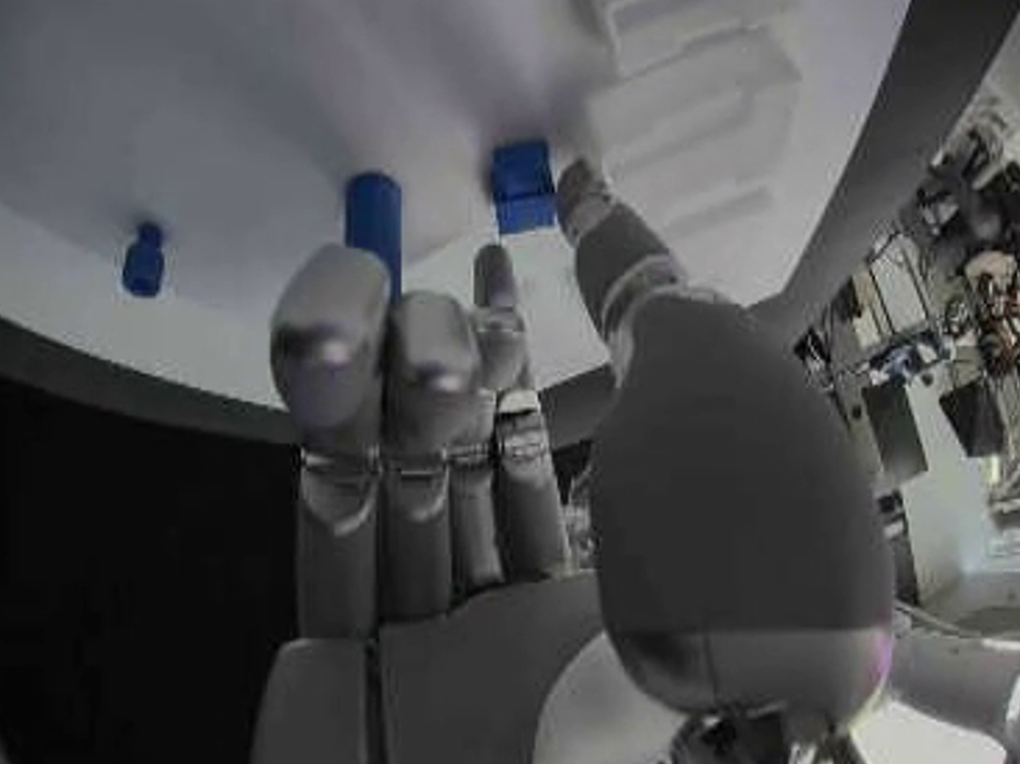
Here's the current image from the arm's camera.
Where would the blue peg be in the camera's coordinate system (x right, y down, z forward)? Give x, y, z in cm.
(-5.3, -3.3, 9.0)
